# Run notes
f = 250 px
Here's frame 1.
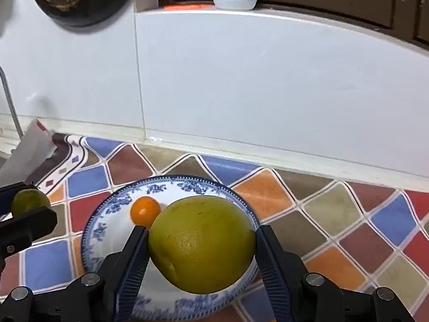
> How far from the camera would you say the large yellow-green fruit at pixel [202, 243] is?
about 10.1 centimeters
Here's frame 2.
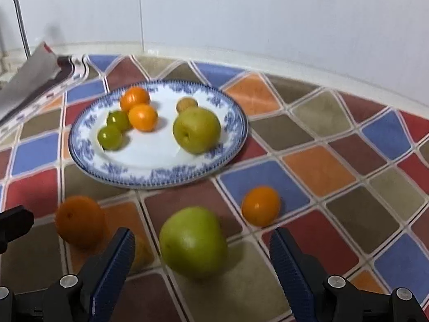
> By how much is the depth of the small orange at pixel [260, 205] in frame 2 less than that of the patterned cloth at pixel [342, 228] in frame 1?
10.9 centimeters
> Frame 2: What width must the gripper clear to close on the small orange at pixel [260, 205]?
about 3.2 centimeters
